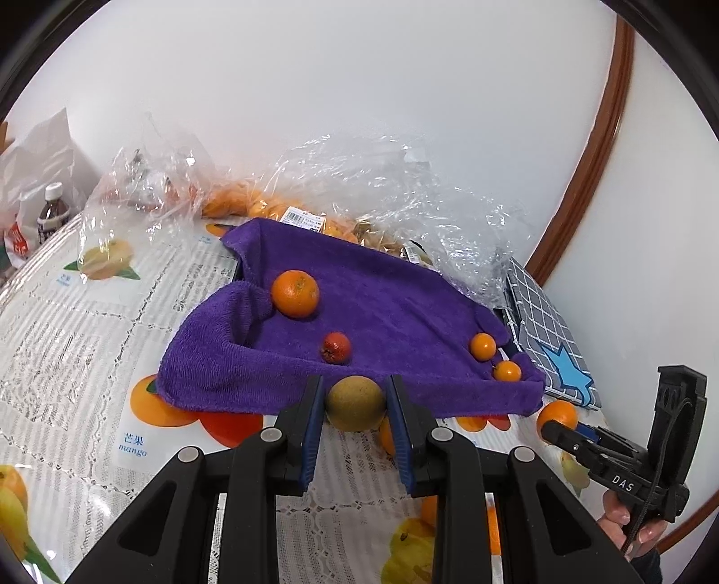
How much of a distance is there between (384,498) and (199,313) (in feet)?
0.53

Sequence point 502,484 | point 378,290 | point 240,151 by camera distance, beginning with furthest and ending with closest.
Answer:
point 240,151
point 378,290
point 502,484

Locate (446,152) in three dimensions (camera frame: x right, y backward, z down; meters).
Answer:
(0.182, -0.461, -0.316)

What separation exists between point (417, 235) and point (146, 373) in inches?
15.35

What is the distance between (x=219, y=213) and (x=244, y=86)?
9.17 inches

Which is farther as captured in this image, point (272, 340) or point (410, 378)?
point (272, 340)

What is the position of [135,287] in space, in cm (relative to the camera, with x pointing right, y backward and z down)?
(-18.5, -17.9, -2.0)

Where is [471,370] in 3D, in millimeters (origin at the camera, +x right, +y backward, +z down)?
(129, -284, 66)

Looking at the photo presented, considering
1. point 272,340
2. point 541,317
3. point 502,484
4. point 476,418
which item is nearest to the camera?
point 502,484

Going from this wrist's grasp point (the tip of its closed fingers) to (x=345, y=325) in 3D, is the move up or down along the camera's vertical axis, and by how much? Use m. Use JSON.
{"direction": "up", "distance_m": 0.022}

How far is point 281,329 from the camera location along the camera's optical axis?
0.708 ft

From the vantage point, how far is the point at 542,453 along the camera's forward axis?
22.0 centimetres

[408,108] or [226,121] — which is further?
[408,108]

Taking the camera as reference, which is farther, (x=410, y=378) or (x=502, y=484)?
(x=410, y=378)

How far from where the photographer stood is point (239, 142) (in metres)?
0.37

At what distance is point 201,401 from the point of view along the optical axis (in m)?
0.14

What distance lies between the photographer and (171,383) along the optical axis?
131 millimetres

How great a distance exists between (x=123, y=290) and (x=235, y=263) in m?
0.12

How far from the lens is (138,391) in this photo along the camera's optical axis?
122 mm

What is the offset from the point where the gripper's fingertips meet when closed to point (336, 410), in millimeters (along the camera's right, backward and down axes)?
(-7, 21, 6)

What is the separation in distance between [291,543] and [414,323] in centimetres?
25.7

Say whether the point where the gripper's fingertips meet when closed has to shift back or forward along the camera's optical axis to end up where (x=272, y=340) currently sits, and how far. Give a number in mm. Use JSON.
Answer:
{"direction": "forward", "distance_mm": 73}

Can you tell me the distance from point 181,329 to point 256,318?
65mm

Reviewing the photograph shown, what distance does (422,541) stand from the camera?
120mm

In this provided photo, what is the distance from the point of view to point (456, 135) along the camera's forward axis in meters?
0.44

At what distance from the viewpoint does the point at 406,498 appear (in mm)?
145

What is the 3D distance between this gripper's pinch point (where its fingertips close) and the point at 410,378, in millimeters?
65
